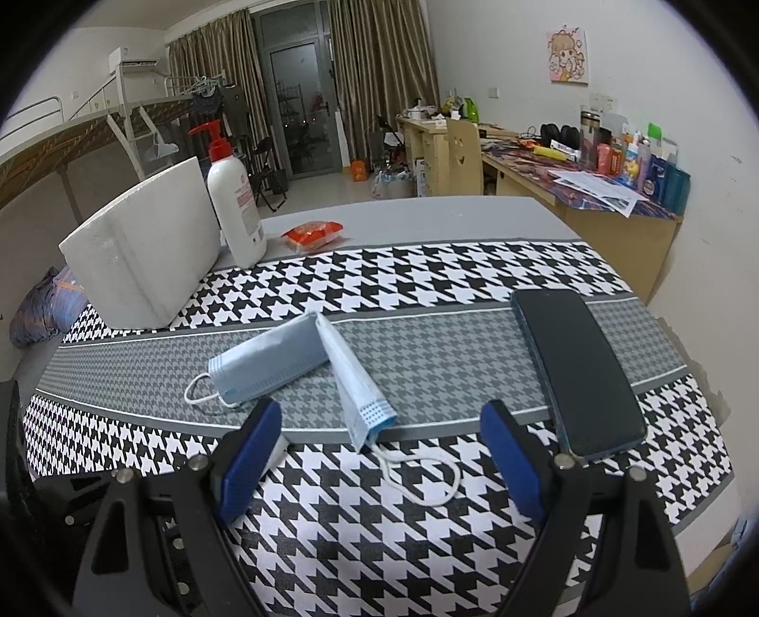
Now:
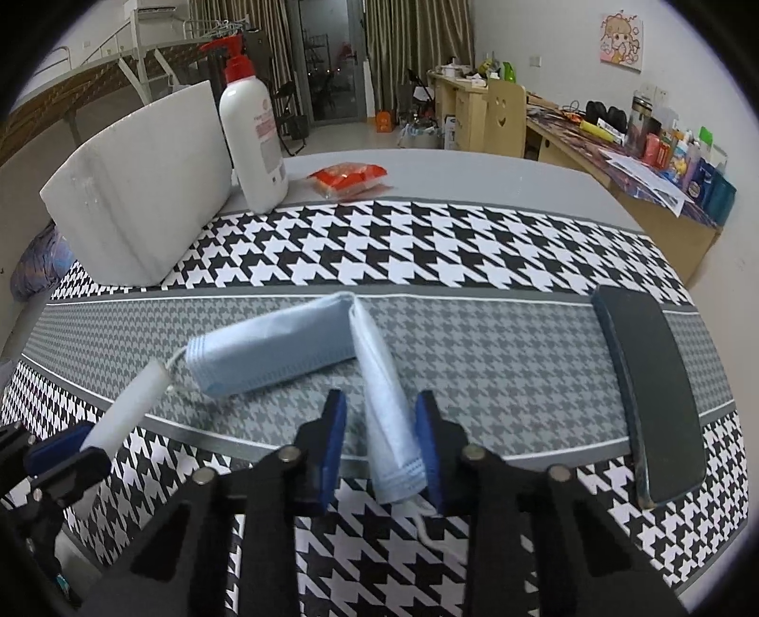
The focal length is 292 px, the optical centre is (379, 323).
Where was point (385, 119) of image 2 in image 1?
[360, 167]
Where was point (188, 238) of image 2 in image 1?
[188, 290]
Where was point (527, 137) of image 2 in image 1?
[485, 171]
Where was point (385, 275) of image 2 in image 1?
[339, 307]
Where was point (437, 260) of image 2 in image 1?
[378, 292]
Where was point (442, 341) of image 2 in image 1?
[380, 348]
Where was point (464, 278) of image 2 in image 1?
[398, 302]
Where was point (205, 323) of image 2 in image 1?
[207, 352]
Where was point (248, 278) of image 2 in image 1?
[238, 318]
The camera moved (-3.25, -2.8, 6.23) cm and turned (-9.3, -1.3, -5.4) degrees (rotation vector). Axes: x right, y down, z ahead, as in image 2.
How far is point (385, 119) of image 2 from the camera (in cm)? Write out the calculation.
Match in image 1: (360, 167)
Lens distortion: too large to triangulate
Estimated depth ≈ 258.8 cm
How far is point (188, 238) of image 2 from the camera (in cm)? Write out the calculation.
Match in image 1: (188, 290)
Lens distortion: too large to triangulate
Estimated depth ≈ 24.6 cm
